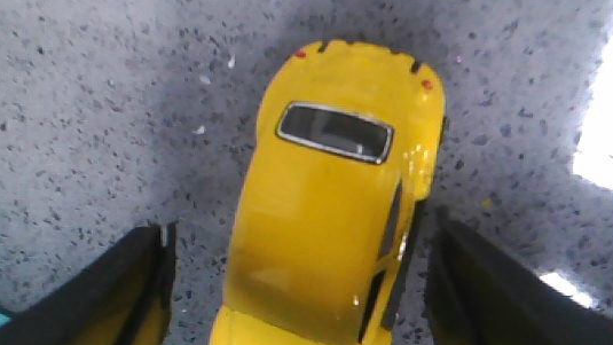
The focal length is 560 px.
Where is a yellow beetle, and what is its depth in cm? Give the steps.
Location: (351, 115)
Endpoints: (236, 213), (405, 250)
Apparent size = √((405 - 236)² + (250 - 213)²) = 173 px
Actual size ≈ 4.1 cm
Distance = focal length · actual size / apparent size = 560 · 4.1 / 173 = 13.3 cm
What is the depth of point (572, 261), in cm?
14.3
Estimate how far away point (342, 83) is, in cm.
13.1
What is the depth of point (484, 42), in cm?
14.5
